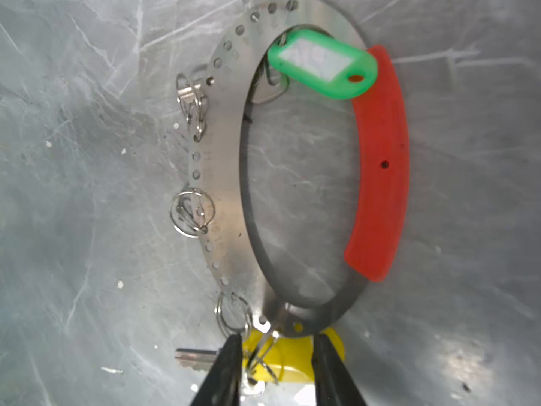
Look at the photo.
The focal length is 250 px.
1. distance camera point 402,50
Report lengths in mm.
I'd estimate 94mm.
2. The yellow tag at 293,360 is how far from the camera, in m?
Somewhere near 0.105m.
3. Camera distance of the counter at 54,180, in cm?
Somewhere near 17.1cm.
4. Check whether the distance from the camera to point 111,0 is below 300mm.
yes
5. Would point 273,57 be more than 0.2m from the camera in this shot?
no
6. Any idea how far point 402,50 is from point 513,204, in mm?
approx 65mm
